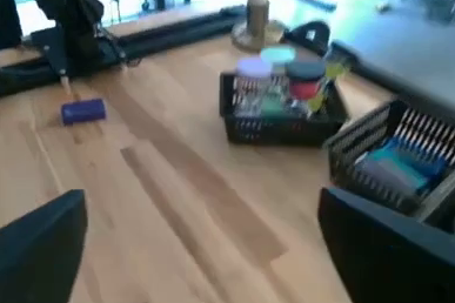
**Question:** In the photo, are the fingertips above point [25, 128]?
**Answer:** no

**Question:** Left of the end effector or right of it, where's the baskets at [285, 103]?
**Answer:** right

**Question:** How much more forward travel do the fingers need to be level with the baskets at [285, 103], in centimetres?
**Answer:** 36.4

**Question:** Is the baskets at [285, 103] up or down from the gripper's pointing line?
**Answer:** down

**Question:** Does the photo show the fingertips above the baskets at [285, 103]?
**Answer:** no

